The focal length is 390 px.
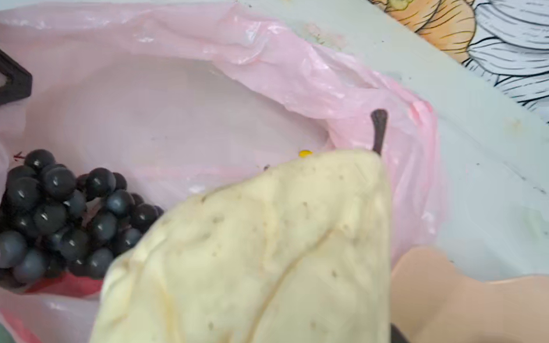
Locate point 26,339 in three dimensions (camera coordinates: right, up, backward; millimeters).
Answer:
(-118, -73, -188)

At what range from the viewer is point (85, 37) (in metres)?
0.246

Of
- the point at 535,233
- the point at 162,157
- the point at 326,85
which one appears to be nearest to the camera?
the point at 326,85

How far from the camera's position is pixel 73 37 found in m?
0.244

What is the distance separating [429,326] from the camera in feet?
0.878

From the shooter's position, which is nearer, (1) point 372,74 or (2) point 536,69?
(1) point 372,74

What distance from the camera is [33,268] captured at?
22.3cm

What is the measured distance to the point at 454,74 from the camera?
0.523m

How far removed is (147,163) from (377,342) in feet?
0.892

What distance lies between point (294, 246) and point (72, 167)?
27.4 cm

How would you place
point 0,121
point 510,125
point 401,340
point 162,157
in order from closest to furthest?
point 401,340, point 0,121, point 162,157, point 510,125

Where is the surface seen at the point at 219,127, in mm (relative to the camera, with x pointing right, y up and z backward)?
(-52, 39, -361)

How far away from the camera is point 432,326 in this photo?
269 millimetres

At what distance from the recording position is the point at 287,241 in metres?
0.076

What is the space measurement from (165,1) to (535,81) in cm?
47.1

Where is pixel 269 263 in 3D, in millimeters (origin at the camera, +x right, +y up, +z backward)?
(-1, -15, -73)

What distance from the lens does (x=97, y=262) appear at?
238 mm

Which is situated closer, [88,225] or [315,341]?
[315,341]

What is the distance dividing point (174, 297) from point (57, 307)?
0.185 meters

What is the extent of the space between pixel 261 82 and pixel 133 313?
0.865ft

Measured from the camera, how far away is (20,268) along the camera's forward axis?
8.65 inches

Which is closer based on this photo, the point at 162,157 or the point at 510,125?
the point at 162,157

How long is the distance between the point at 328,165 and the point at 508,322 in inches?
9.98
